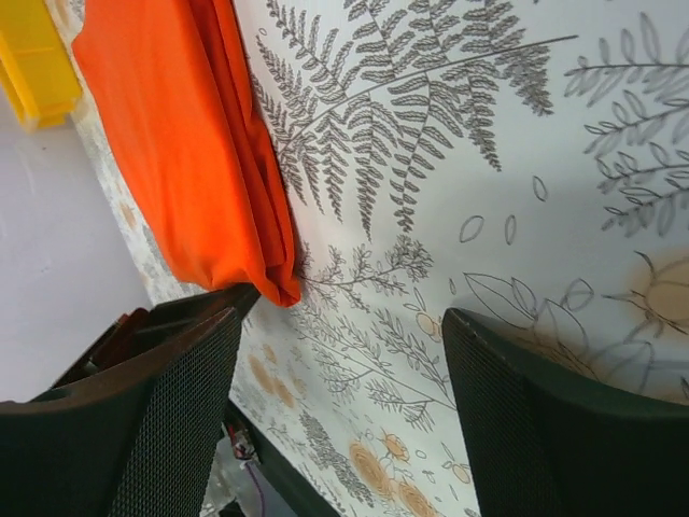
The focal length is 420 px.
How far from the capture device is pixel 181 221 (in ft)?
0.89

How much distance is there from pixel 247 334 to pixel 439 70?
292 mm

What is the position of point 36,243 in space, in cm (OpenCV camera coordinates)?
(-49.4, -3.1, 66.9)

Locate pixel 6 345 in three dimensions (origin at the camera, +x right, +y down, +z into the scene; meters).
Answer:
(-0.539, 0.131, 0.667)

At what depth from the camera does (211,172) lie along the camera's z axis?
0.20 metres

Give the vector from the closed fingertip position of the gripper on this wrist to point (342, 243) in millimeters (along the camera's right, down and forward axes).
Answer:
(0, -28, 37)

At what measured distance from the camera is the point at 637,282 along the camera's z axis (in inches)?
3.78

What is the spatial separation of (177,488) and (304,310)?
155 millimetres

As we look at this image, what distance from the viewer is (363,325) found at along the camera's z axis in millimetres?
202

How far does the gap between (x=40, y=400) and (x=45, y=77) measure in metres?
0.53

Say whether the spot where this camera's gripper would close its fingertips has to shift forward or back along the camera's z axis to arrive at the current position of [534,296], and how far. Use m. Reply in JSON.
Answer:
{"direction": "back", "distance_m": 0.029}

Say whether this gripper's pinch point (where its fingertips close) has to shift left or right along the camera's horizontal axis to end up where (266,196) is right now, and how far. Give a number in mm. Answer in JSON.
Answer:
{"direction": "left", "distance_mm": 37}

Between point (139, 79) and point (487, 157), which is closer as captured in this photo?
point (487, 157)

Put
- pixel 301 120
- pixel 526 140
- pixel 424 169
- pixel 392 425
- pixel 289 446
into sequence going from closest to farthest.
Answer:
pixel 526 140, pixel 424 169, pixel 301 120, pixel 392 425, pixel 289 446

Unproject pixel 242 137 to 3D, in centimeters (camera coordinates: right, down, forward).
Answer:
(-4.7, -5.7, 19.2)

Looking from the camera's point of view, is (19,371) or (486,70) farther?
(19,371)

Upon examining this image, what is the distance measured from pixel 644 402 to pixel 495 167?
0.07 metres

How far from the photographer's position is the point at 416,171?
135 mm

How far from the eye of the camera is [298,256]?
0.735 ft

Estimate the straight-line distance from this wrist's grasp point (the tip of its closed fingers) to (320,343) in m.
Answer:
0.10

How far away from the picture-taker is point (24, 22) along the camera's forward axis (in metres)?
0.45

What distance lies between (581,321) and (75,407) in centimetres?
11.4

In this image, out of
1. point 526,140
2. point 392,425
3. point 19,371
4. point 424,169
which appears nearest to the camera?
point 526,140

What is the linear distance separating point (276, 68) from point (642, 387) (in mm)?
165

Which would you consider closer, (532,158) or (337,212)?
(532,158)

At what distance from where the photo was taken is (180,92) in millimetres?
193

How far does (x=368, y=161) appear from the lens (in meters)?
0.15
